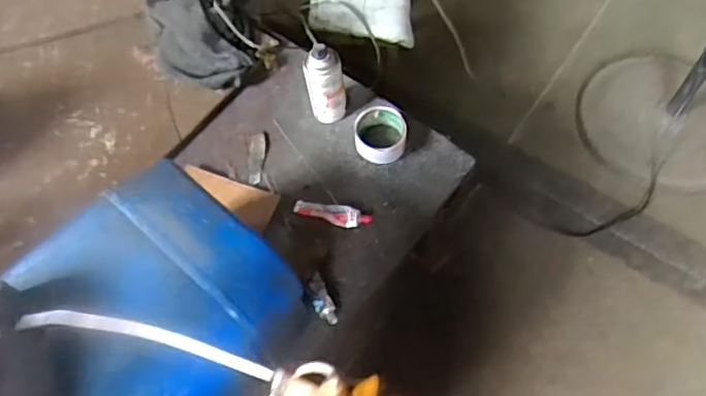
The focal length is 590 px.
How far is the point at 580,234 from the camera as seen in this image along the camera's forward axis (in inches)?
53.77

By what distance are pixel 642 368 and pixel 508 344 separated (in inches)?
10.56

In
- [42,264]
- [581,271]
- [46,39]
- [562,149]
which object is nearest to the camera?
[42,264]

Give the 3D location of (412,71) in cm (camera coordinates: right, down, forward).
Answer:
(17.4, -37.2, 173.9)

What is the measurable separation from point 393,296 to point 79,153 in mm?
721

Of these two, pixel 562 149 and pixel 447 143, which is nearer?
pixel 447 143

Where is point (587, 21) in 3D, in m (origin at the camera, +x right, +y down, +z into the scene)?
(0.621, -0.468, 1.565)

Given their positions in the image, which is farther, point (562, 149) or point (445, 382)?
point (562, 149)

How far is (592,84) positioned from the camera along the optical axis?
1502 mm

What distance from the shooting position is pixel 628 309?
127.5cm

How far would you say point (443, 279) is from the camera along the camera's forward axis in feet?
4.389

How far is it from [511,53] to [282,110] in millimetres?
754

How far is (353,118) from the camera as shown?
1.018 m

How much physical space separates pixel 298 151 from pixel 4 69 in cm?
59.0

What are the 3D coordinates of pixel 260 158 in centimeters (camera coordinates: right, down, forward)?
(-15.8, -6.8, 101.0)

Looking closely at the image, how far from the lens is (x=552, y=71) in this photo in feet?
4.966

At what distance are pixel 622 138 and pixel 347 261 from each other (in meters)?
0.913

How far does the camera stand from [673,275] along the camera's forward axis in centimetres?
134.7

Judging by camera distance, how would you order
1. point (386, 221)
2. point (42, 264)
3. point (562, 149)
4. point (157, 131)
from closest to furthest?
point (42, 264)
point (386, 221)
point (157, 131)
point (562, 149)

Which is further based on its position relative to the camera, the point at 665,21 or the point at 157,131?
the point at 665,21

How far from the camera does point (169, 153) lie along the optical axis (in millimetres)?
1011

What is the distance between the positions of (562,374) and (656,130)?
61.2cm

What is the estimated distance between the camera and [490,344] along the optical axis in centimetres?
129.6
